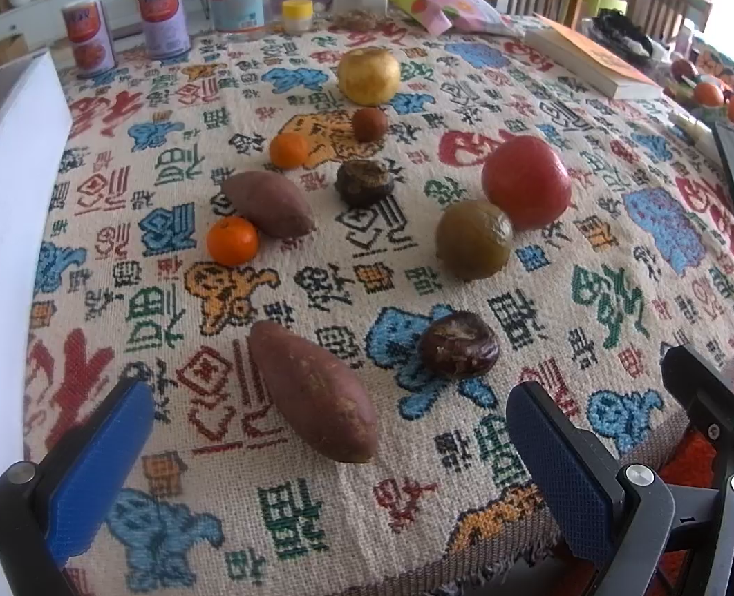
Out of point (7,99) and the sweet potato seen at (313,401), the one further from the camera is point (7,99).
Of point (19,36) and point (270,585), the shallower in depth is point (270,585).
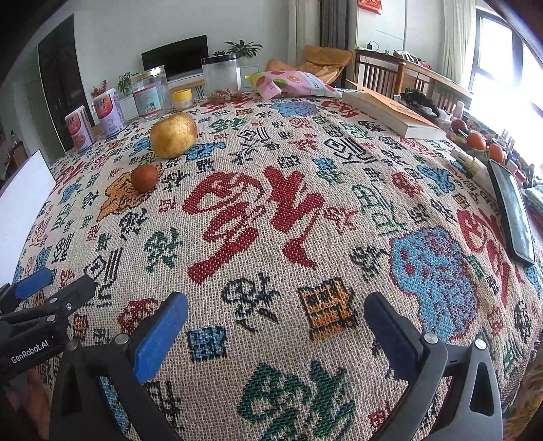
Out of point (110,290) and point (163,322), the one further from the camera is point (110,290).
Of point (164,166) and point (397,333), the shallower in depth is point (397,333).
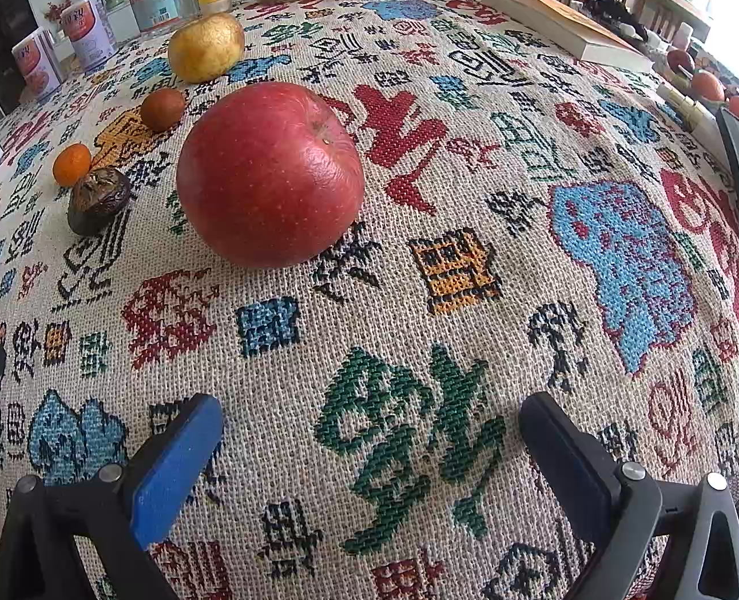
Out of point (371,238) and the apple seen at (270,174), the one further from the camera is point (371,238).
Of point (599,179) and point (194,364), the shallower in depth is point (194,364).
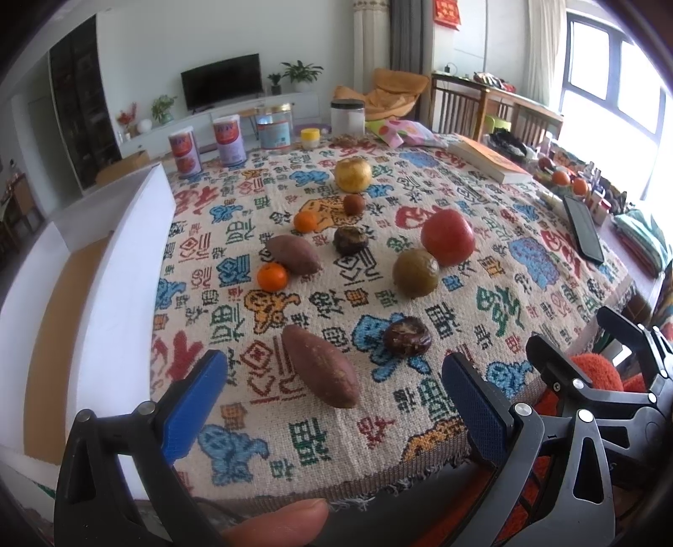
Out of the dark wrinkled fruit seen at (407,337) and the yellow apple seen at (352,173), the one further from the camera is the yellow apple.
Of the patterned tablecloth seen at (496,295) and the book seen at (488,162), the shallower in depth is the patterned tablecloth.
